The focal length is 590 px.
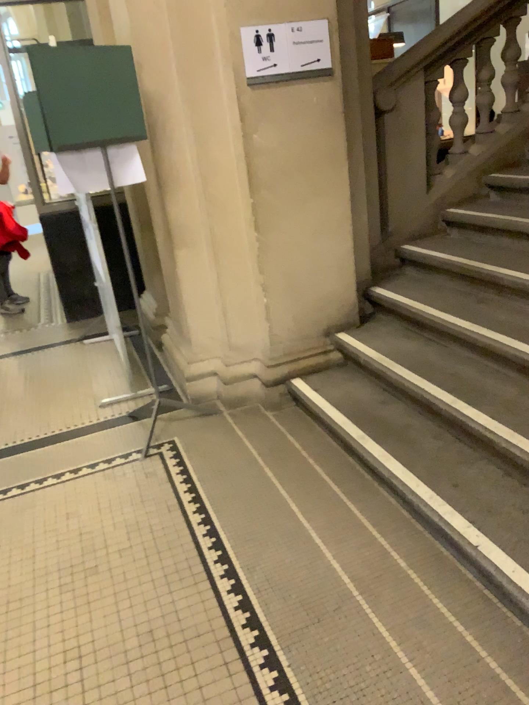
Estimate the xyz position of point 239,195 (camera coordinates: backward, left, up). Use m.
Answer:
(-2.93, 0.13, 0.77)

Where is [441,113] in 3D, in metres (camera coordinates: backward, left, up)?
(-3.58, -1.06, 1.44)

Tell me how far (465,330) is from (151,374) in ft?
6.35

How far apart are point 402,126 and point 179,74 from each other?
1361 mm

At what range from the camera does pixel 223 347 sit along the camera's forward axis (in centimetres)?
325

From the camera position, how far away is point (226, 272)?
3.11 metres

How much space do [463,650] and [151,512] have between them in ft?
4.24

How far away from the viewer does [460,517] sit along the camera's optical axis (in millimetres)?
1922

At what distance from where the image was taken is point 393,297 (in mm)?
3123

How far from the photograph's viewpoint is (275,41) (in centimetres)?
264

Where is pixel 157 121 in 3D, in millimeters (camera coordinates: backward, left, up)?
(-2969, 544, 1150)

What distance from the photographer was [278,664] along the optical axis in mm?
1671

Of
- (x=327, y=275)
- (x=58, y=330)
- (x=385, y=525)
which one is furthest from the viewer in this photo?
(x=58, y=330)

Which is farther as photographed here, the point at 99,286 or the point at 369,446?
the point at 99,286

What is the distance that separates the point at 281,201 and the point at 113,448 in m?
1.48

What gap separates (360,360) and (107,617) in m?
1.69

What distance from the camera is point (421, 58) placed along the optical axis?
129 inches

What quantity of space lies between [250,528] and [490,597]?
0.87 metres

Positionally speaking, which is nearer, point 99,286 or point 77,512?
point 77,512

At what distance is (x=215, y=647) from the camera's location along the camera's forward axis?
5.75 ft

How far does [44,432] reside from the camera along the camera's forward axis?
3.22 m

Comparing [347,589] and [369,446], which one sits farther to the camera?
[369,446]

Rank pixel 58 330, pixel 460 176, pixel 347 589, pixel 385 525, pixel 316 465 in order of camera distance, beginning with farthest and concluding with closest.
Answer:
pixel 58 330
pixel 460 176
pixel 316 465
pixel 385 525
pixel 347 589
